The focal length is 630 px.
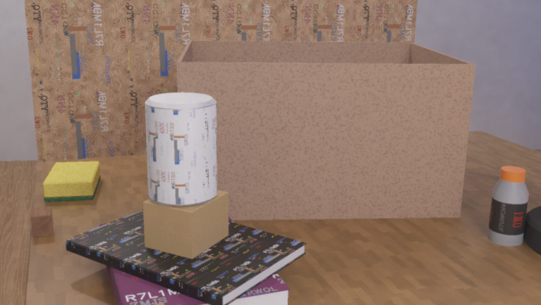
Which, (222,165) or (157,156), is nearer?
(157,156)

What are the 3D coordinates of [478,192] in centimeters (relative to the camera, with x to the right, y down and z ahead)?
(33.5, 6.5, 100.9)

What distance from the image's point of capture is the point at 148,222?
677 mm

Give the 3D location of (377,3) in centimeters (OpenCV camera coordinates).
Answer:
(27.8, -38.7, 163.2)

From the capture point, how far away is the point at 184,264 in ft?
2.128

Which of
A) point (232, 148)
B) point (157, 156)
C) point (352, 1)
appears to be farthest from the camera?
point (352, 1)

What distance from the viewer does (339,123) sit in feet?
2.798

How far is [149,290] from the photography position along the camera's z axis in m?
0.620

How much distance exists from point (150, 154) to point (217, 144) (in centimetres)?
20.3

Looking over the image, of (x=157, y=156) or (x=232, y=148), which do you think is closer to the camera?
(x=157, y=156)

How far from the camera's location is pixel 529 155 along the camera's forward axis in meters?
1.233

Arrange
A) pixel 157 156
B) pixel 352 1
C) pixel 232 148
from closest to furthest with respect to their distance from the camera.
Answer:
pixel 157 156 → pixel 232 148 → pixel 352 1

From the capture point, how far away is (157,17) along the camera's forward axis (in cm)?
146.4

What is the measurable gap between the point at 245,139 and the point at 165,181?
22.1 cm

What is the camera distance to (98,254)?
677 millimetres

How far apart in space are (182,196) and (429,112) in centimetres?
38.5

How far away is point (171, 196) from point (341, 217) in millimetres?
319

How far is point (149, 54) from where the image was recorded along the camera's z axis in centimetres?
148.1

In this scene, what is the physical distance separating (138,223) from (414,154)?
387 mm

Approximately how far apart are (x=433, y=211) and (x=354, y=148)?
151 millimetres

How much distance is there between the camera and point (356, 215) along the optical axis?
0.891 meters

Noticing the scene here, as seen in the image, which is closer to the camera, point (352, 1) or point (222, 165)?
point (222, 165)

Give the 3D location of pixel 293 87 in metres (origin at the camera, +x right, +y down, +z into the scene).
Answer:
(0.031, -0.087, 0.835)
